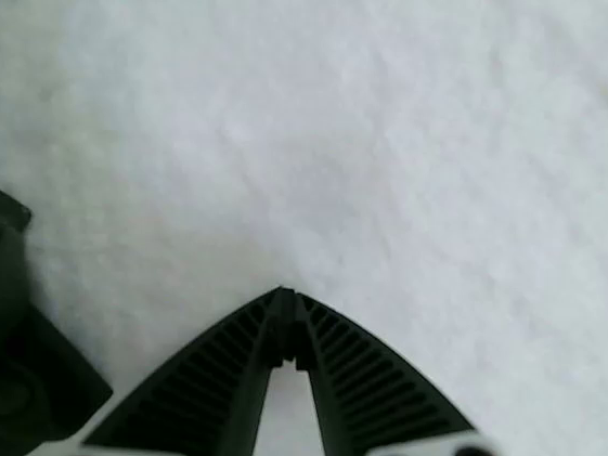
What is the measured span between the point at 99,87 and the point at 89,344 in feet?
0.248

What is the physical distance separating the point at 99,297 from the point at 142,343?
0.019 meters

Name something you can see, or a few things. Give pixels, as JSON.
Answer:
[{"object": "crumpled dark shirt", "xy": [5, 376]}]

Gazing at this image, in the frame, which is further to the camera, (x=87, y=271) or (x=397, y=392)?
(x=87, y=271)

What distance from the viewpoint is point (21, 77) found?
135 millimetres

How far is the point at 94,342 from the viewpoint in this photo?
150 millimetres

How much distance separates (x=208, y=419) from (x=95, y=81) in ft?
0.318

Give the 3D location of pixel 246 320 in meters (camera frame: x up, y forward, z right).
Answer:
(-0.022, 0.119, -0.014)

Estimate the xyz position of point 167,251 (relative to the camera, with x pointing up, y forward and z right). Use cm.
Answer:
(-0.7, 14.3, -3.9)

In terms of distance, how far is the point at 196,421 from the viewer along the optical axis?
87 millimetres

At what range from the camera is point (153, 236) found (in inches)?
5.59

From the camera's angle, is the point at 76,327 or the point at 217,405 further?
the point at 76,327

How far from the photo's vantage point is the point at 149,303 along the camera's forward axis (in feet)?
0.477

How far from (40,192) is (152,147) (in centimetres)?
3.5

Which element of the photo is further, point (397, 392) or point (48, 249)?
point (48, 249)

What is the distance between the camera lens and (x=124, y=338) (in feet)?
0.485

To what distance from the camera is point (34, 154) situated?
0.140m

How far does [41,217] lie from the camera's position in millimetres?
142
